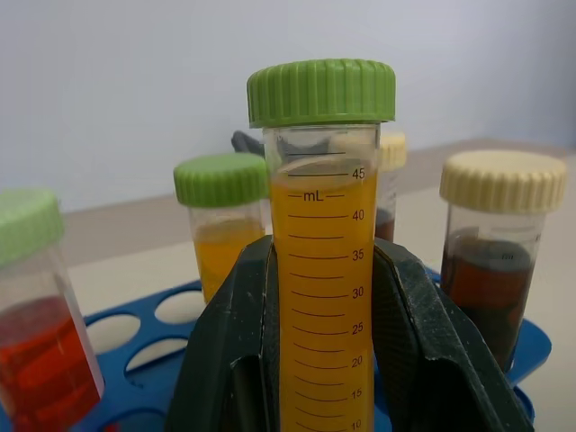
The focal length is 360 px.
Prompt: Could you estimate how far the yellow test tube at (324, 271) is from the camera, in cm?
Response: Maybe 8.2 centimeters.

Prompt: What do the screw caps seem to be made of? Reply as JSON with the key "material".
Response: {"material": "plastic"}

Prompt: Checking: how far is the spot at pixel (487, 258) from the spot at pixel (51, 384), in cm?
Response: Looks like 14.8 centimeters.

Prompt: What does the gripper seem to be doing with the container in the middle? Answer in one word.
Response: Holding

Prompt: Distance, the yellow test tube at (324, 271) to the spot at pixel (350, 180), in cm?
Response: My estimate is 2.1 centimeters.

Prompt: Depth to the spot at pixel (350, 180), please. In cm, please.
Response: Roughly 7.8 centimeters from the viewpoint.

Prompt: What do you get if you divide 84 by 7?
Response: Dividing 84 by 7 gives 12.

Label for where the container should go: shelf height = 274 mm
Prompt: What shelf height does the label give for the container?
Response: 274 mm

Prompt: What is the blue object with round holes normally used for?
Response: It is normally used to keep tubes standing upright.

